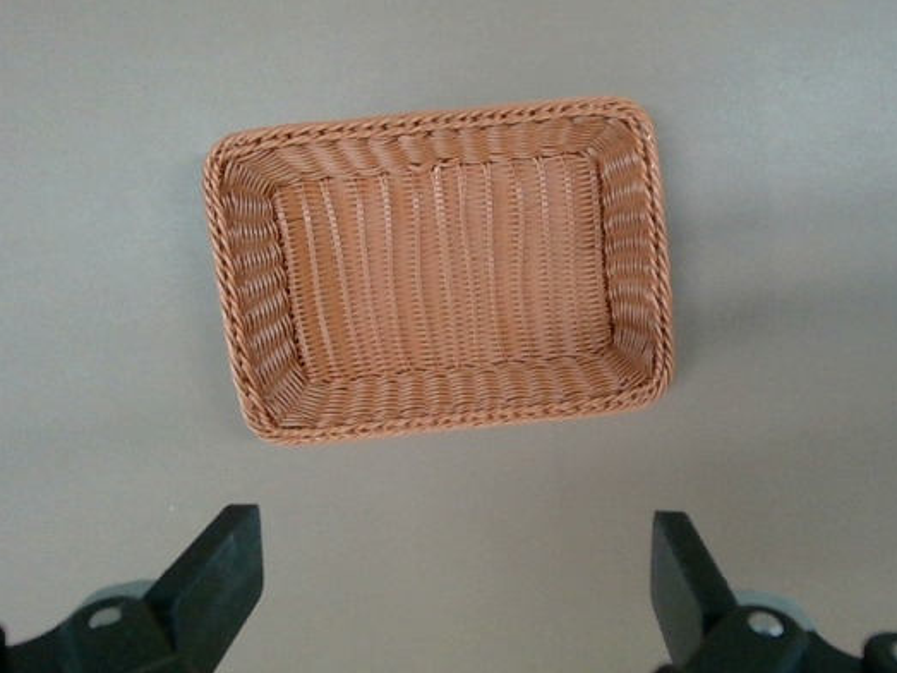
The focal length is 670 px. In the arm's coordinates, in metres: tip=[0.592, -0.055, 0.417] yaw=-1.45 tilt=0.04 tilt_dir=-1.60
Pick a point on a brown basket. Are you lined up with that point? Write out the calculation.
Brown basket: at (649, 270)
Where the gripper would land: (471, 323)
Error right in the image ≈ 0.143 m
Error up in the image ≈ 0.046 m
Image right, in the arm's axes = (cos(yaw), sin(yaw)) = (cos(-1.45), sin(-1.45)) = (0.121, -0.993)
Image up, in the arm's axes = (-sin(yaw), cos(yaw)) = (0.993, 0.121)
Move = error right * image right + error up * image up = 0.143 * (0.121, -0.993) + 0.046 * (0.993, 0.121) = (0.063, -0.136) m
Target = tip + move = (0.592, -0.055) + (0.063, -0.136) = (0.655, -0.191) m
Distance to move = sqrt(0.063^2 + (-0.136)^2) = 0.150 m
Lined up (within 0.02 m)? 0.150 >= 0.02, so no
